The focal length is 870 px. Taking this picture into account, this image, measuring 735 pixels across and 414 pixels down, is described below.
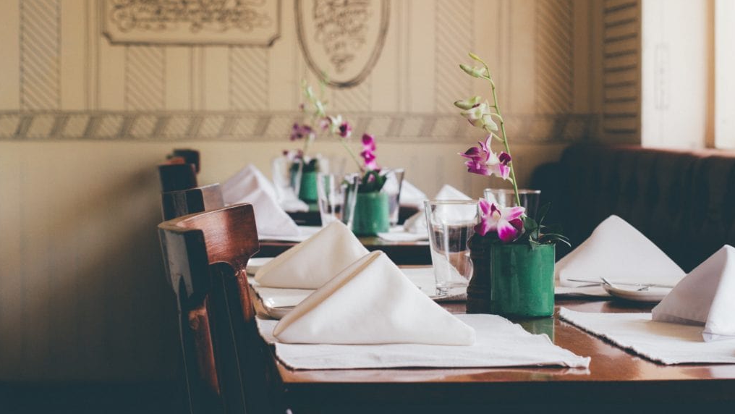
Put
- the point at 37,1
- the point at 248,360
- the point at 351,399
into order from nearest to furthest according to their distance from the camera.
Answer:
1. the point at 351,399
2. the point at 248,360
3. the point at 37,1

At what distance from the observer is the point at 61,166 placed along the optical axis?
4.14 metres

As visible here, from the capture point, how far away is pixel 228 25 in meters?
4.16

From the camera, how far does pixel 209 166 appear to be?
4176 millimetres

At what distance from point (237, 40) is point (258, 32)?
11 cm

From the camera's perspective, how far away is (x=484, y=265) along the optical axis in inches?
52.2

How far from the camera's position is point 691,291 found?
3.91ft

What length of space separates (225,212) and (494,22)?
3372mm

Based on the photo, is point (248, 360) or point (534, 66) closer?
point (248, 360)

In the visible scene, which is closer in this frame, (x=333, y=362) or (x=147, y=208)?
(x=333, y=362)

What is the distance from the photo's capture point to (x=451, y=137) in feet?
14.1

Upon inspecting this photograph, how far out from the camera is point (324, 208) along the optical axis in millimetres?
2371

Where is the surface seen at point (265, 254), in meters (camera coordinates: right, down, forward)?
(-0.26, 0.12, 2.18)

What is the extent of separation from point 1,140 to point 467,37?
2.27m

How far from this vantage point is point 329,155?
388 cm

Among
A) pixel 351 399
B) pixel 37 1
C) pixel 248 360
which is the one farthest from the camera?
pixel 37 1

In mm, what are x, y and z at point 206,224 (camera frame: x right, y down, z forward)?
(-203, 21, 1104)

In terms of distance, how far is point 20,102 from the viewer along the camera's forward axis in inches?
161

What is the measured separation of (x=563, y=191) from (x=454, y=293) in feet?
8.99

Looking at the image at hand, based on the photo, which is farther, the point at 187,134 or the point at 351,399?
the point at 187,134

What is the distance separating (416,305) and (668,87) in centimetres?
294

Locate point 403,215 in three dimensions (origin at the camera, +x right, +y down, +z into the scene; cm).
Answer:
(13, 3, 321)

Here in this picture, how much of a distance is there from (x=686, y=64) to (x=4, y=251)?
3220 millimetres
